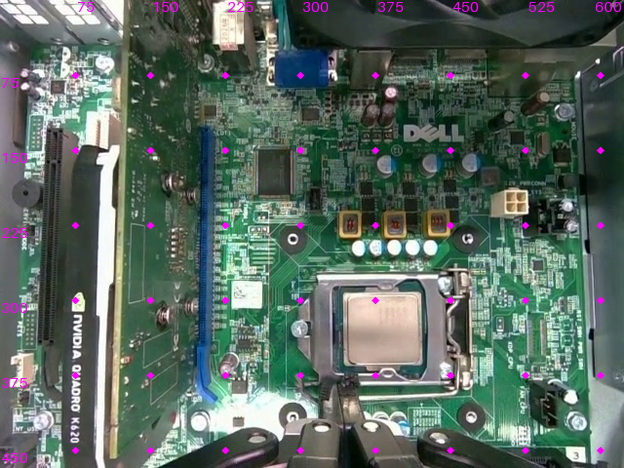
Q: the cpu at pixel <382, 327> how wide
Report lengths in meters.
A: roughly 0.032 meters
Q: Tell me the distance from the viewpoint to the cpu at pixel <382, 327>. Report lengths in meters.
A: roughly 0.159 meters
